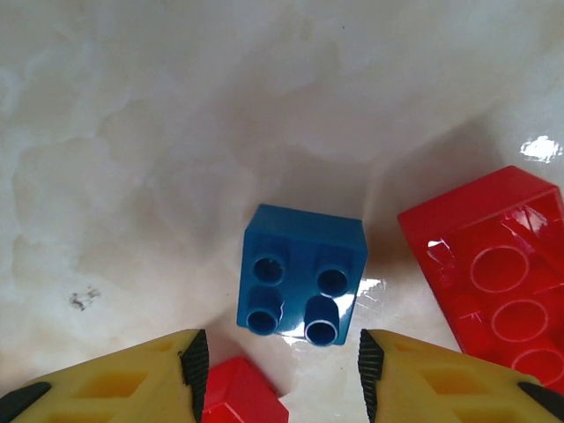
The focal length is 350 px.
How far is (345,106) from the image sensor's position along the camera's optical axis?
0.301ft

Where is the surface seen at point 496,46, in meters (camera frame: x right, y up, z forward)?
(0.051, 0.041, 0.082)

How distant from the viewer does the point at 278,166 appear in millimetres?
100

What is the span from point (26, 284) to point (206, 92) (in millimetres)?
102

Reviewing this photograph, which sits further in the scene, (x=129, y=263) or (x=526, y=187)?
(x=129, y=263)

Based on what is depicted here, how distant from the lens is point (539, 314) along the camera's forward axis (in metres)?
0.084

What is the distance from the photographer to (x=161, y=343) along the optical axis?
8.0cm

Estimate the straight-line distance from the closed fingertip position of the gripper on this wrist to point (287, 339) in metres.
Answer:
0.031

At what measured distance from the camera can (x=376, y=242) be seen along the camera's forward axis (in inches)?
4.13

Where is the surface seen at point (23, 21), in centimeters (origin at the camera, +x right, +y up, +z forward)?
(-7.1, 5.3, 9.4)

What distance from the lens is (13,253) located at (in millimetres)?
125

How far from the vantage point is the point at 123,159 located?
0.106m

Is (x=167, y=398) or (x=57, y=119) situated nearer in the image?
(x=167, y=398)

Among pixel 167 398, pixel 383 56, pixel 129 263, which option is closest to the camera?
pixel 167 398

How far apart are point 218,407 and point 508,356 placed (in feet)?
0.274

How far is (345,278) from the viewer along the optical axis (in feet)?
0.288

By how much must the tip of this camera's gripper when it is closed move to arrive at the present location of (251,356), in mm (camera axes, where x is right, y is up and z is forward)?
(-12, -17, 35)

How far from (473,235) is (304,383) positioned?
84 millimetres

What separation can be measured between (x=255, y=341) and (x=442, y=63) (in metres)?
0.105

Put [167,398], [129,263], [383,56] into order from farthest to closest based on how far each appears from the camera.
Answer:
[129,263] → [383,56] → [167,398]

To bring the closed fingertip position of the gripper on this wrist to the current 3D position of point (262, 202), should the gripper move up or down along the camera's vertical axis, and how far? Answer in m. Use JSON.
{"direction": "up", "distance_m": 0.039}

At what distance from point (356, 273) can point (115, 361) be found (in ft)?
0.191

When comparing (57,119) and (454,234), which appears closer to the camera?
(454,234)

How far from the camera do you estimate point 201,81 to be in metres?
0.094

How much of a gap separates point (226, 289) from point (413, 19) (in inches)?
3.75

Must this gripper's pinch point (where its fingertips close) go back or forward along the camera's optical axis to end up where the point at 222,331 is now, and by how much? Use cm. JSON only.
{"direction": "forward", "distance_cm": 3.2}

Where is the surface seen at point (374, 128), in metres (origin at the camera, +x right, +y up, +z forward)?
(0.025, 0.023, 0.093)
